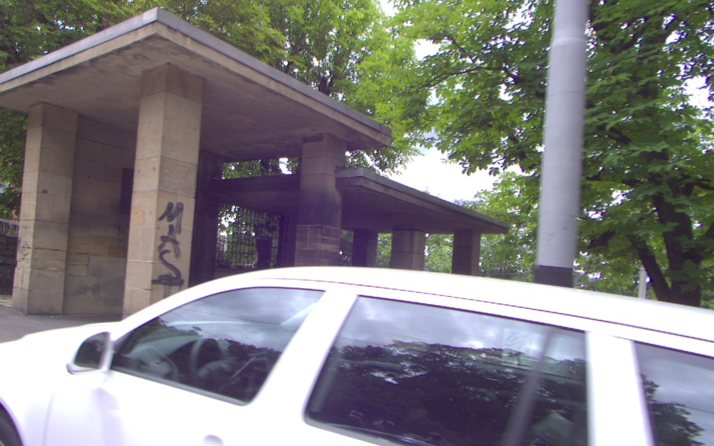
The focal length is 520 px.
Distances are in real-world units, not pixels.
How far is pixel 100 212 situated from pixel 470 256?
27.0 ft

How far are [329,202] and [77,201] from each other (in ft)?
13.1

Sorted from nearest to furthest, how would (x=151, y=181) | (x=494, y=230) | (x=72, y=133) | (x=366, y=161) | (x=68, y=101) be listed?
(x=151, y=181) < (x=68, y=101) < (x=72, y=133) < (x=494, y=230) < (x=366, y=161)

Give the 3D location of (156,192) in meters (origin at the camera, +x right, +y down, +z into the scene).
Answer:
(-2.20, -0.32, 5.67)

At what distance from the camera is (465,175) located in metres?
9.75

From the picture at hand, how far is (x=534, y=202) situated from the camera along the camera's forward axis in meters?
13.9

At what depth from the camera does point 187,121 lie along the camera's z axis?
5.98 metres

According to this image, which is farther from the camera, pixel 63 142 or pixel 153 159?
pixel 63 142

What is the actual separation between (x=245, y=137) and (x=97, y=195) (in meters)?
2.57

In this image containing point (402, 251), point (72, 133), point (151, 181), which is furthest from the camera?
point (402, 251)

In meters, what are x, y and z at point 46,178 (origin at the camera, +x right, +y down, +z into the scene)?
(-4.55, -0.64, 7.50)

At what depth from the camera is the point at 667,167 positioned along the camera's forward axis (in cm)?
625

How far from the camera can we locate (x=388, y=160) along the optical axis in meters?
15.1

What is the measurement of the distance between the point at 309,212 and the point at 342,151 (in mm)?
1080

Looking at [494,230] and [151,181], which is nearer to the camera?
[151,181]

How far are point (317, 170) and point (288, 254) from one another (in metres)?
4.39

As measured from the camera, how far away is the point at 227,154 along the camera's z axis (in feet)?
32.7

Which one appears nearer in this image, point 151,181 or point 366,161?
point 151,181

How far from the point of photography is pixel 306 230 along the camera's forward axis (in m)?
8.18

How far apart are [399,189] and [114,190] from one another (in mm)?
4770

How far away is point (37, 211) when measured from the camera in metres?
7.39

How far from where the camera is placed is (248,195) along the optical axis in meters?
9.86

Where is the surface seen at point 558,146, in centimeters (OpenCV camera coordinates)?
(130, -47, 353)
